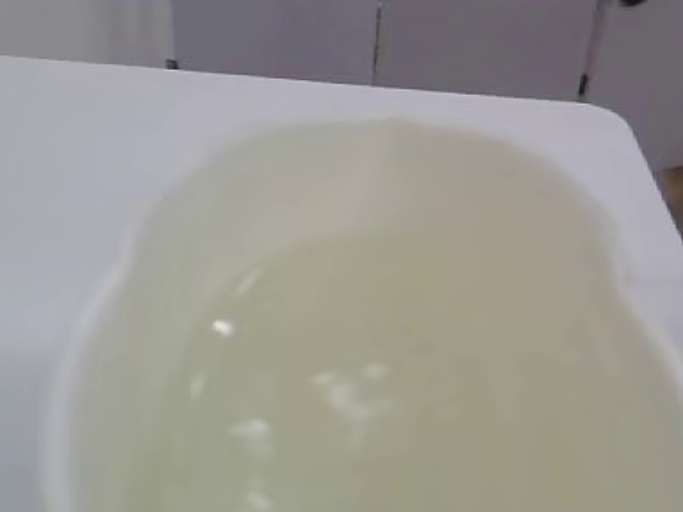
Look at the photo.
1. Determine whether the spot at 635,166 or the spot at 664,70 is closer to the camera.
the spot at 635,166
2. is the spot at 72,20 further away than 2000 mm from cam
no
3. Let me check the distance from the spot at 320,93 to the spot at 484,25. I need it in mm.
I'd say 1200 mm.
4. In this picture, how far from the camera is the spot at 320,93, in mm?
I'd say 550 mm.
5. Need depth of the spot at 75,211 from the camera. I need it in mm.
Its depth is about 424 mm.
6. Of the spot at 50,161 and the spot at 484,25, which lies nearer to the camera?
The spot at 50,161.
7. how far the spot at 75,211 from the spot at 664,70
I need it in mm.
My estimate is 1604 mm.
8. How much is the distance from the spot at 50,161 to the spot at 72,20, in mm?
I get 833 mm.
